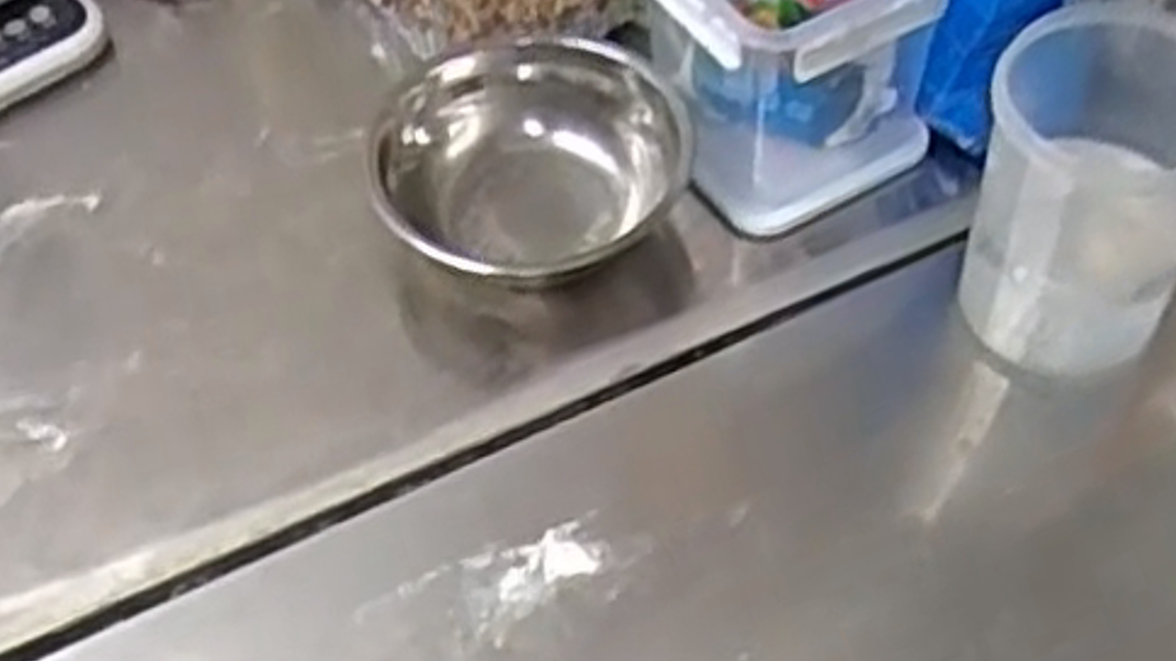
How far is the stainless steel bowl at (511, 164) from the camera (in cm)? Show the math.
Opposite edges: (368, 160), (691, 160)
Real size ≈ 15.1 cm
Apparent size = 691 - 368 = 323 px
Focal length ≈ 1560 px
Distance from the camera = focal length * real size / apparent size = 1560 * 15.1 / 323 = 72.9 cm
